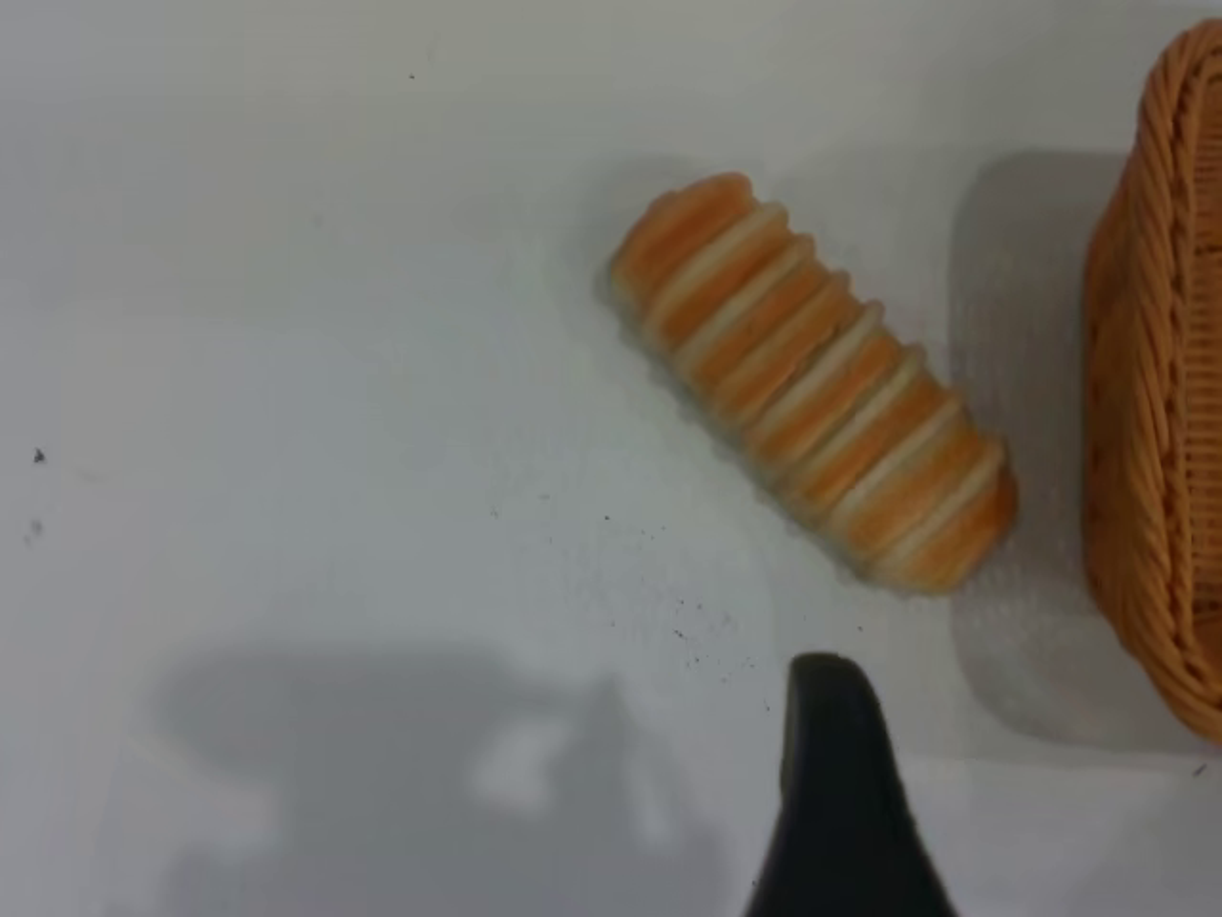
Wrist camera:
Input: If the left half of the photo were blacked out, could you still see the part of the basket at (x=1152, y=520)?
Output: yes
Input: Is the basket at (x=1152, y=520) closest to the right or left edge of the photo?
Output: right
